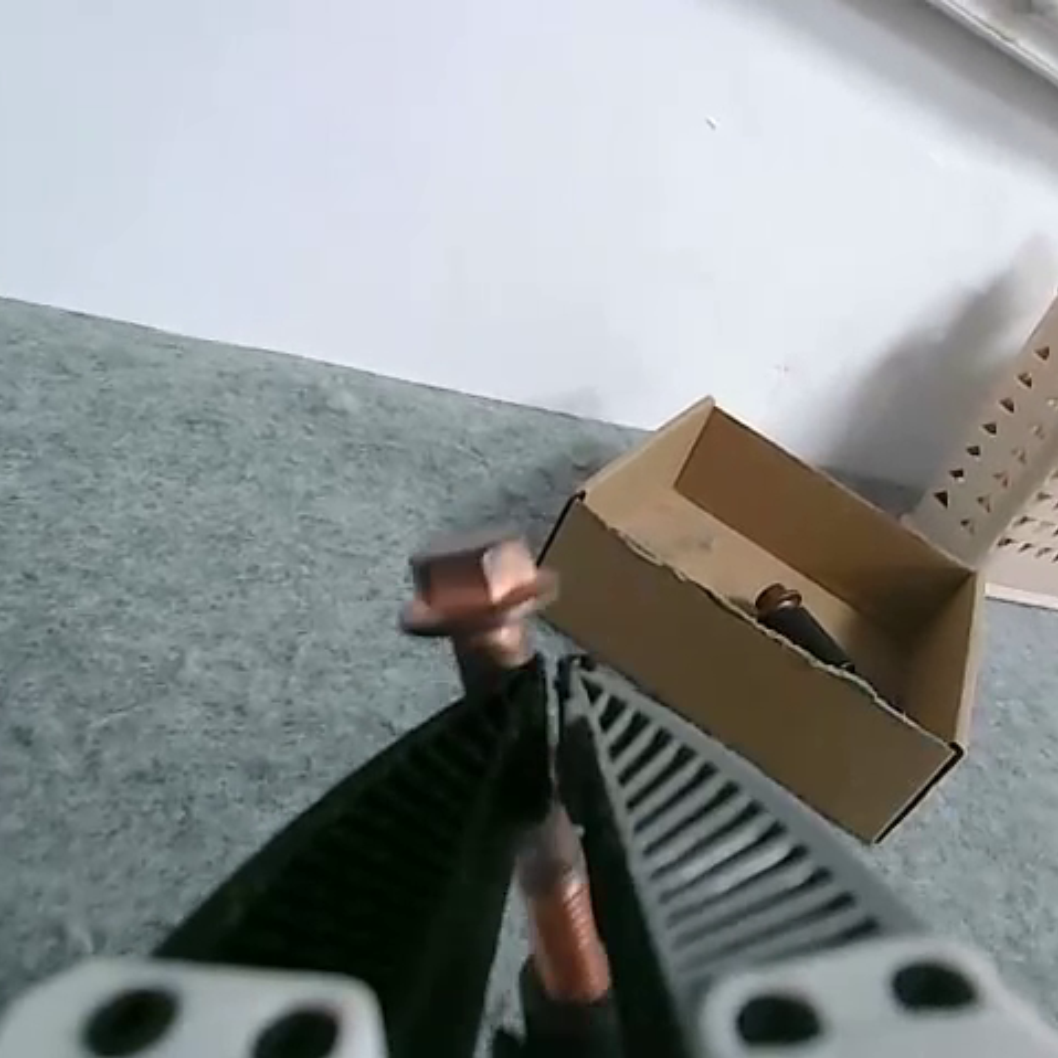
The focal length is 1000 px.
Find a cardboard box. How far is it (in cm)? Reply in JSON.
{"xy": [707, 513], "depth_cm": 47.8}
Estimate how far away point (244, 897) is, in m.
0.089
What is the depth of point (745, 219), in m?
0.472
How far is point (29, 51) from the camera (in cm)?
32.6
